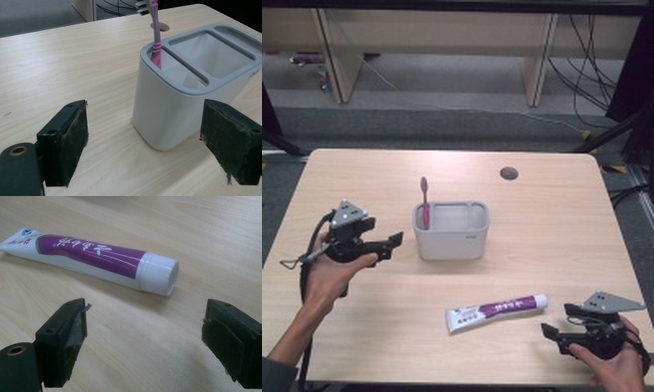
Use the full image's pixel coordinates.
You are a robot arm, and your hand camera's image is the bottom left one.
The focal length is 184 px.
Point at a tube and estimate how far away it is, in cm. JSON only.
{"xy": [89, 259], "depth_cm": 14.6}
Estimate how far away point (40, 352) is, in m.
0.07
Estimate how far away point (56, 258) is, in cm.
16.5
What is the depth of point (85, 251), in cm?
14.6
